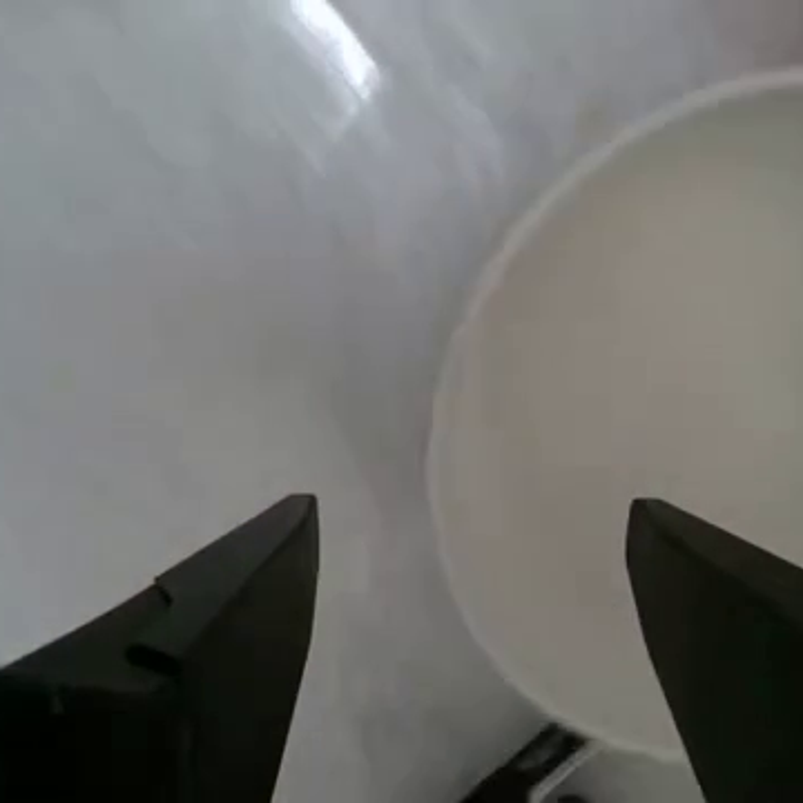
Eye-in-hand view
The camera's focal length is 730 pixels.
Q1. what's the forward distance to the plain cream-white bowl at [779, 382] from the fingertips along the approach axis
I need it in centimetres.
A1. Approximately 9.2 cm.

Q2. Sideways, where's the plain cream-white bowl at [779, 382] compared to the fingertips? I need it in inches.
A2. From here, 3.7 in right.

